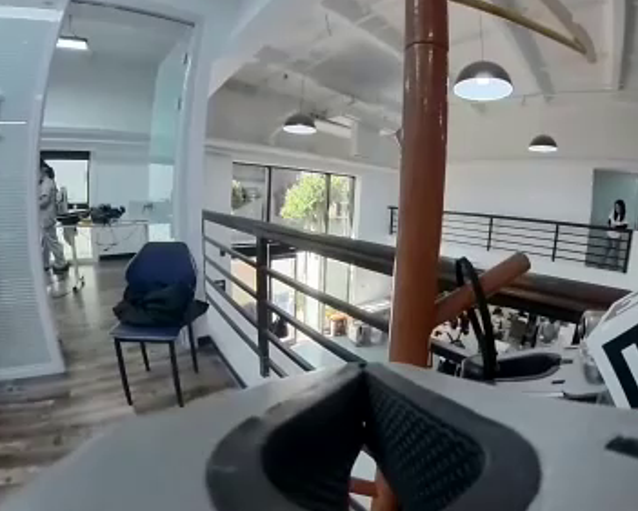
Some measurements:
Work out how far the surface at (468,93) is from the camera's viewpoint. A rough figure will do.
1.96 metres

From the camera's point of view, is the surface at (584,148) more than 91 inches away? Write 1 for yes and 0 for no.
1

